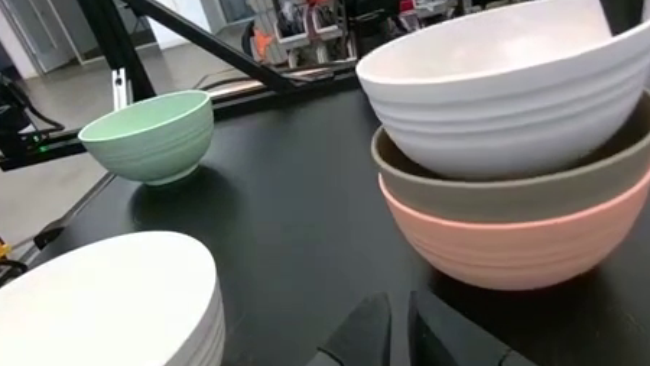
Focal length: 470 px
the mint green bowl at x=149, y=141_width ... 125mm
